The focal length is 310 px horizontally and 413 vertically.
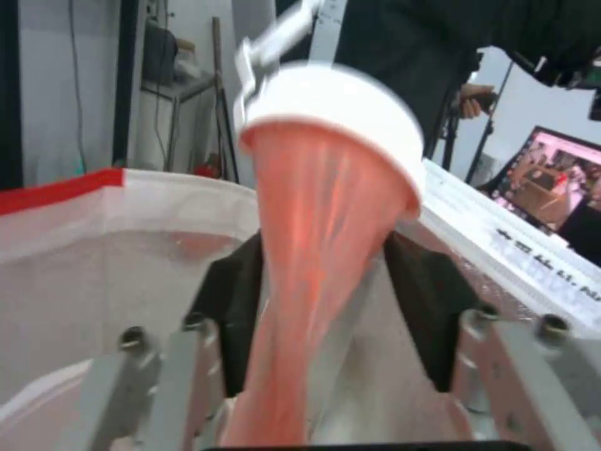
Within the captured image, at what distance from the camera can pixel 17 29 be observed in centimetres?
59.3

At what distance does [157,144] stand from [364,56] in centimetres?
129.2

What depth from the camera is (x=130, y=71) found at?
1.111 meters

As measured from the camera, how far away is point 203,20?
2386 millimetres

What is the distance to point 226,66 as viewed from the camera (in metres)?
2.660

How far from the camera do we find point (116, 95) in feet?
3.707

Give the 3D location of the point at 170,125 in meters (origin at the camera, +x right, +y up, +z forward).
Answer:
(-0.717, 0.407, 1.653)

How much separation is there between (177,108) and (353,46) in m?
1.173

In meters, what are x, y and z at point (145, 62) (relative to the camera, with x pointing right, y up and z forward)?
(-0.792, 0.617, 1.530)

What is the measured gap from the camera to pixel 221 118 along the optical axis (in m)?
2.590

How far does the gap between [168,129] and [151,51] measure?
295 millimetres

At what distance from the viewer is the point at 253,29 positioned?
1.341 m

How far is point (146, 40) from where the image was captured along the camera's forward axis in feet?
4.930

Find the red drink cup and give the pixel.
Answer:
[325, 207]
